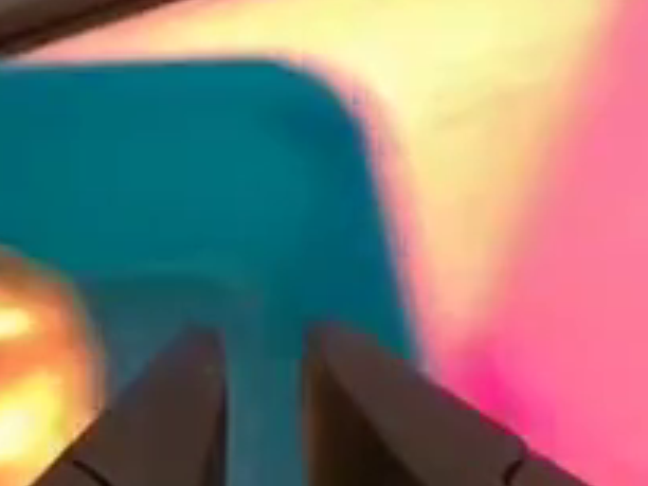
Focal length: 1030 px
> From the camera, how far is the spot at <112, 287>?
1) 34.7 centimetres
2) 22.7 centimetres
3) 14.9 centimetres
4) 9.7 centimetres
2)
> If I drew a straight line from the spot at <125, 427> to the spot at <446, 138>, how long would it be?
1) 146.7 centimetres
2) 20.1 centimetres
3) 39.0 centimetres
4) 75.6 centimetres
2)
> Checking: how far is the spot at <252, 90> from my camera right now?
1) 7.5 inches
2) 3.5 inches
1)
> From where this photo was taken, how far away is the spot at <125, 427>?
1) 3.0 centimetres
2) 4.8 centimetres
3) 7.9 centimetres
3)
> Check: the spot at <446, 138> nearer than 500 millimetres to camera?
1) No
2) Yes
2)
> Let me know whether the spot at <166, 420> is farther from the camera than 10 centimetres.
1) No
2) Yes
1)
